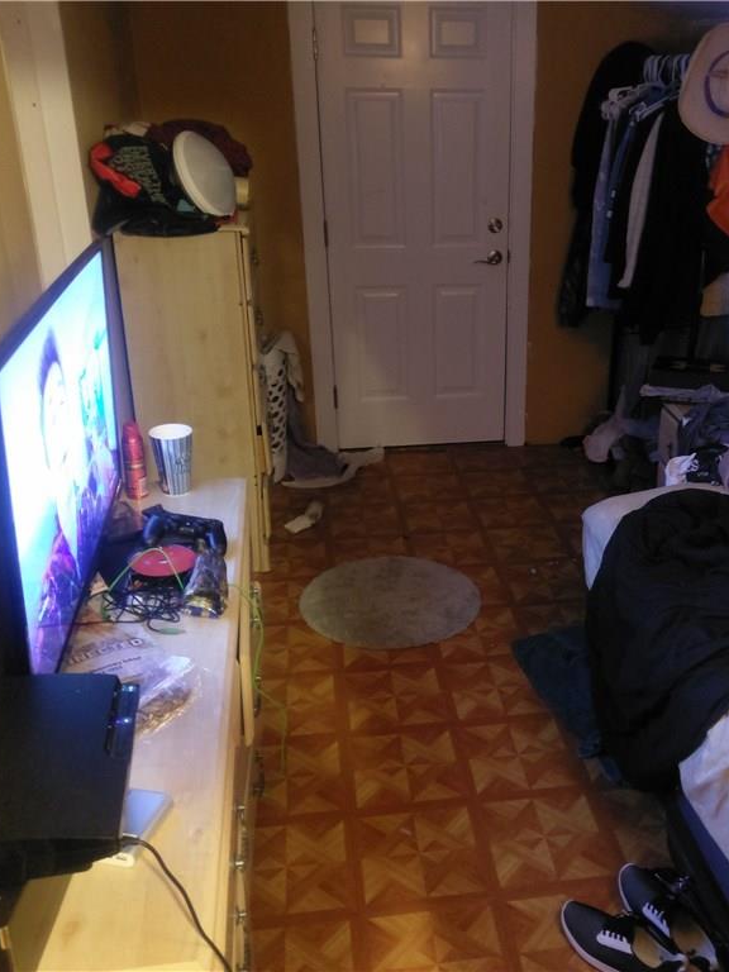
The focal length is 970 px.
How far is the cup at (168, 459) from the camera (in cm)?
210.2
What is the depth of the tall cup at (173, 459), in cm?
210.2
